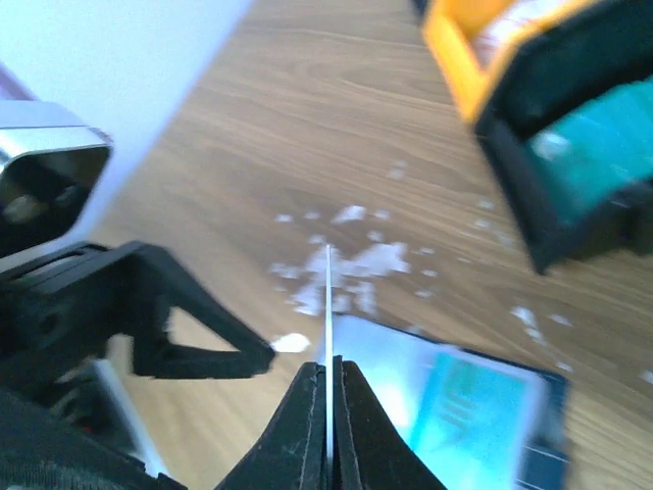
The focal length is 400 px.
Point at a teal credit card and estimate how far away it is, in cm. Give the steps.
Position in the image: (482, 403)
Edges: (419, 409), (527, 441)
Span in the image = √((527 − 419)² + (441 − 409)²) = 113 px
Real span ≈ 5.9 cm
Distance from the camera = focal length × real span / span in the image = 400 × 5.9 / 113 = 20.9 cm
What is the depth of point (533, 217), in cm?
22.1
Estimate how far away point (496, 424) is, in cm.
21.2
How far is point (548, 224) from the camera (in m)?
0.21
